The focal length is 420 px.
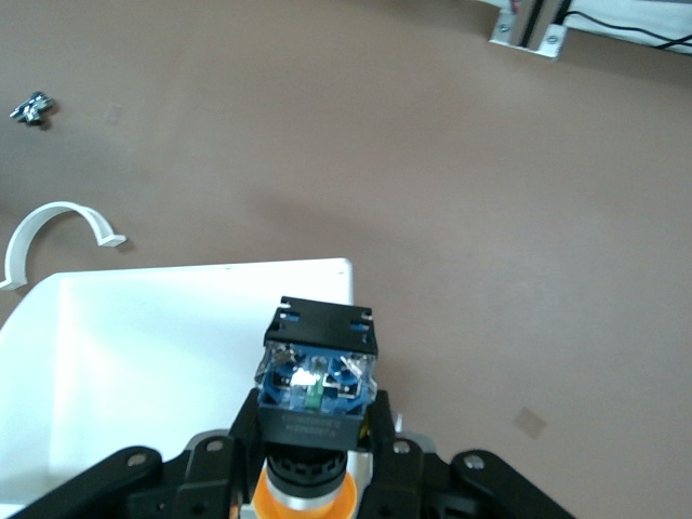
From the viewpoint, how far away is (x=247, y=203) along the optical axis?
1.834 ft

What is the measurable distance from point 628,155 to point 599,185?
0.156 feet

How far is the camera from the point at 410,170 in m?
0.523

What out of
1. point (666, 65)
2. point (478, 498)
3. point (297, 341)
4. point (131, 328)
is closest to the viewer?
point (478, 498)

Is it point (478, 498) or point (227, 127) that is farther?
point (227, 127)

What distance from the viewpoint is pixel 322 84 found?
0.557 meters

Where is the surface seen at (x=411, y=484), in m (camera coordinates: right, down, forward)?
(0.015, 0.053, 0.099)

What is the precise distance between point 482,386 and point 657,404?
18.2 cm

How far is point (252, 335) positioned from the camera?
32.4cm

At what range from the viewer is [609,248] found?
47.1 centimetres

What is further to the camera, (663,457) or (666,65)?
(666,65)

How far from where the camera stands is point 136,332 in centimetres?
34.7

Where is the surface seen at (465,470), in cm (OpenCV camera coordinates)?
(2.9, 5.3, 10.5)

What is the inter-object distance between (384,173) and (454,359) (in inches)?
9.55

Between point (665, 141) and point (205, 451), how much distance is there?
57.0 cm

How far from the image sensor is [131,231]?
58.9 centimetres

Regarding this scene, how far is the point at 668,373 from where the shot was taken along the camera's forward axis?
448 millimetres

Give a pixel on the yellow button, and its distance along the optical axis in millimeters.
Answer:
[313,378], 132 millimeters
